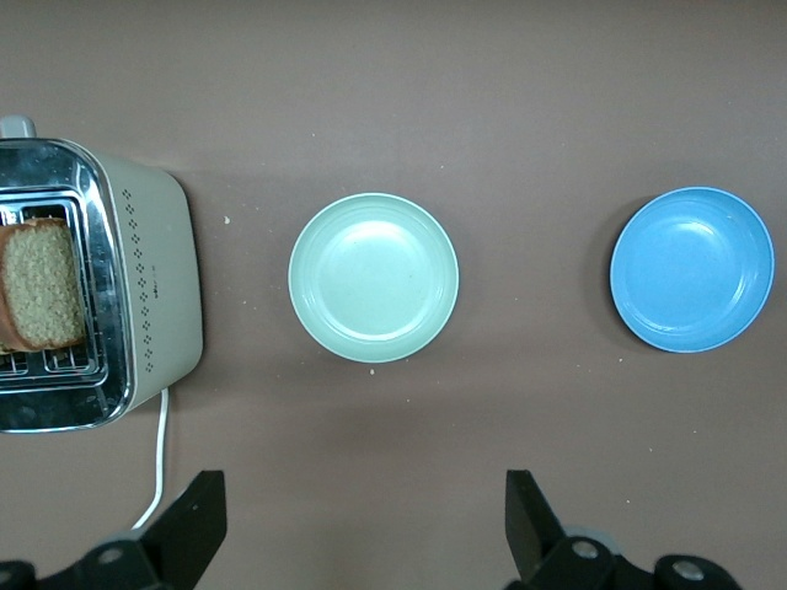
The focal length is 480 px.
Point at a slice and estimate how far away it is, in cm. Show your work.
Position in the image: (42, 316)
Endpoints: (42, 219), (42, 349)
Span in pixels = 349 − 219 = 130 px
Real span ≈ 10.5 cm
Distance = focal length × real span / span in pixels = 480 × 10.5 / 130 = 38.8 cm
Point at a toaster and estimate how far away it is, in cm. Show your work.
Position in the image: (124, 209)
Endpoints: (101, 154), (101, 424)
Span in pixels = 424 − 154 = 270 px
Real span ≈ 23.3 cm
Distance = focal length × real span / span in pixels = 480 × 23.3 / 270 = 41.4 cm
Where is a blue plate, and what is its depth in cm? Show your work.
Position in the image: (692, 258)
Endpoints: (692, 187), (692, 352)
Span in pixels = 352 − 187 = 165 px
Real span ≈ 19.6 cm
Distance = focal length × real span / span in pixels = 480 × 19.6 / 165 = 57.0 cm
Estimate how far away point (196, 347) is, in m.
0.552
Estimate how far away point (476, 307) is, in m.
0.584
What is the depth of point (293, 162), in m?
0.559
